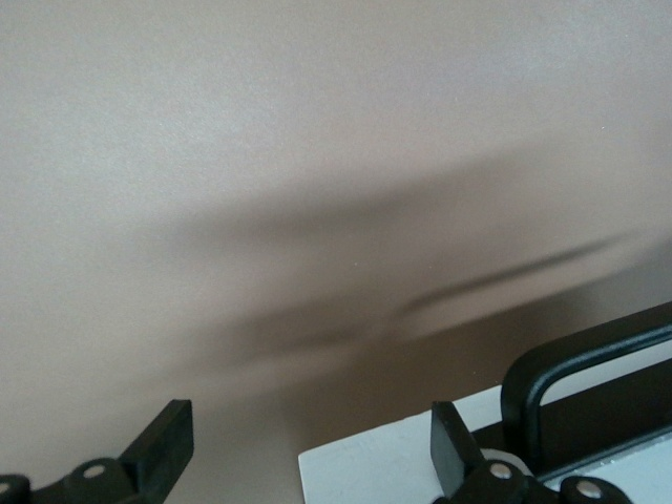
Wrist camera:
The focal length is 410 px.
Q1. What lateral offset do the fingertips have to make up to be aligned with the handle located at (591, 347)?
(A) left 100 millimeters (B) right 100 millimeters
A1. B

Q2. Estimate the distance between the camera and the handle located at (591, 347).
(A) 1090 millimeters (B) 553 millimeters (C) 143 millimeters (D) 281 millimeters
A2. C

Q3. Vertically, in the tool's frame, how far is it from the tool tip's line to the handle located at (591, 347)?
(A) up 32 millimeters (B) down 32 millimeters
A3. A

